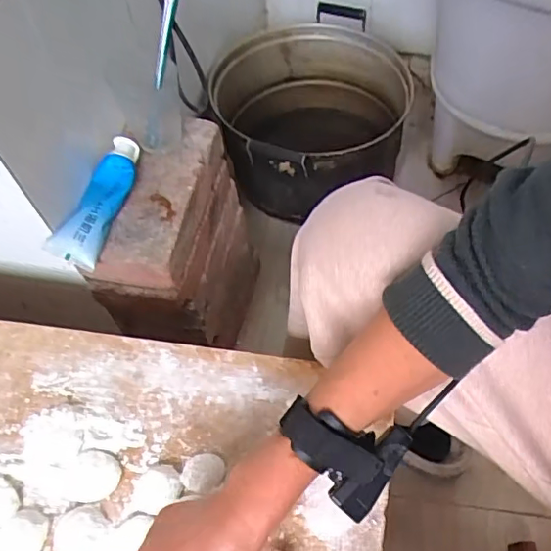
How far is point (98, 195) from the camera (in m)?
0.597
